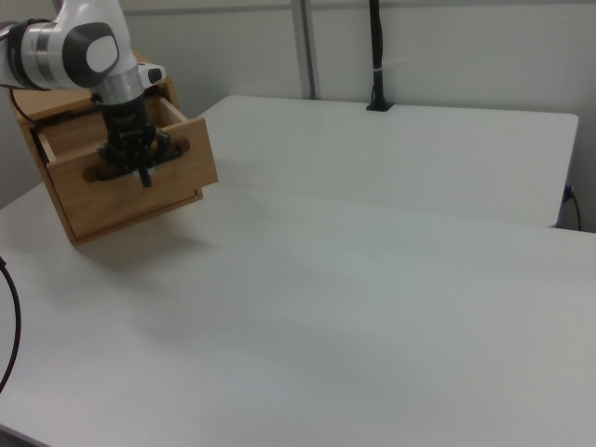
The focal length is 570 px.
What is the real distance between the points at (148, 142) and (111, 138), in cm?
6.4
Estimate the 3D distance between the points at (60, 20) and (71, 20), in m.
0.016
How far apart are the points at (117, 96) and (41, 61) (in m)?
0.142
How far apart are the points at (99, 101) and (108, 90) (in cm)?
3.1
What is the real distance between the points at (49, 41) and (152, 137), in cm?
25.4
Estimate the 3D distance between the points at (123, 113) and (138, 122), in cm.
3.1
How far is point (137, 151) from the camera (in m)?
1.026
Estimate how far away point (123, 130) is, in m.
0.972
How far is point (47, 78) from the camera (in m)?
0.826
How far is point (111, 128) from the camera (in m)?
0.977
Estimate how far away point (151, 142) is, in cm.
102.1
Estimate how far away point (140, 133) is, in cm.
100.7
